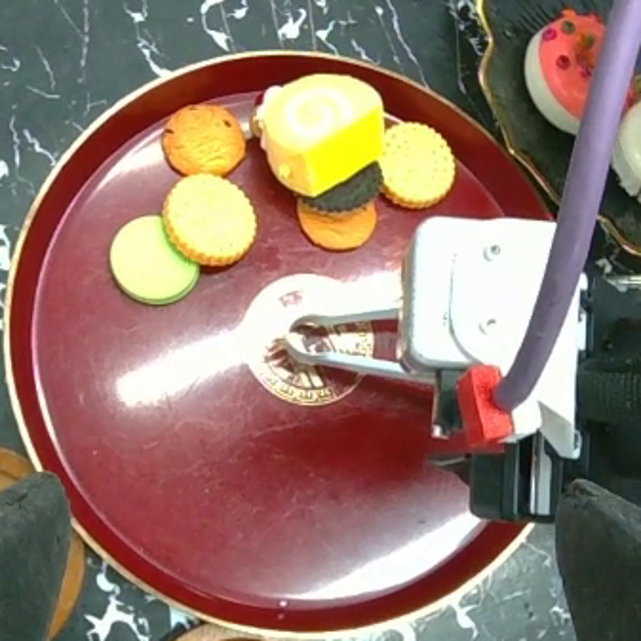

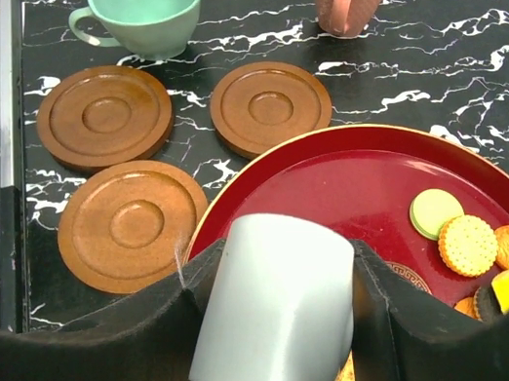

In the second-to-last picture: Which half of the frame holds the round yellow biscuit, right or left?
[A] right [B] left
[B] left

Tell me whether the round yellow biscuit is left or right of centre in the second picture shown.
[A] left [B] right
[B] right

